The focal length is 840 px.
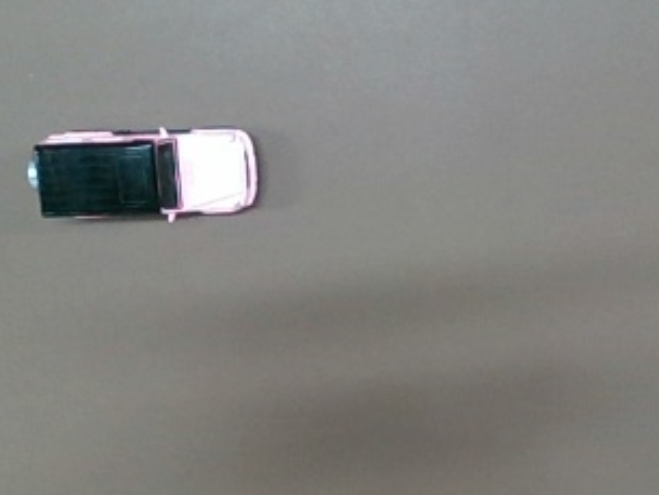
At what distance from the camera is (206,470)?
1.908 ft

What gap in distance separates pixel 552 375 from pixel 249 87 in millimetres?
272

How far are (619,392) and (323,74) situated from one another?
0.940 feet

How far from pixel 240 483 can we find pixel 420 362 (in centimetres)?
15.1

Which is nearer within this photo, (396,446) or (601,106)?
(601,106)

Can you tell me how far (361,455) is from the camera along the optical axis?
0.571 metres

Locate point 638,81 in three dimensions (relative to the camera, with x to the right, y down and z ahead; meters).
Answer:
(0.194, -0.105, 0.511)

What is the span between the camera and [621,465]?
0.556 m

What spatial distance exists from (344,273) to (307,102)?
0.111 meters

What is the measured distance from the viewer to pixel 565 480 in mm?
562

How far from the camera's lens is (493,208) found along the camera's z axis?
53.3cm

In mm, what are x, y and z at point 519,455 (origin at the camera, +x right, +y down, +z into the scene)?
(131, 142, 561)

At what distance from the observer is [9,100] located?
1.797ft

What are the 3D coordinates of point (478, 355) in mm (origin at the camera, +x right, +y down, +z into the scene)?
(100, 72, 551)

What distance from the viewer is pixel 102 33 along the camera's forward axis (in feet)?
1.756

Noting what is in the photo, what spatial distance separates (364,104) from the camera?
0.529m

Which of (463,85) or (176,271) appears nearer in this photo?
(463,85)

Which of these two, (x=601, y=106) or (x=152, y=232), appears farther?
(x=152, y=232)

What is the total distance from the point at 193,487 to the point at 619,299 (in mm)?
317

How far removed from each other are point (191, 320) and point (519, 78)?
264 millimetres

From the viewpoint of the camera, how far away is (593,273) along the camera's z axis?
535mm
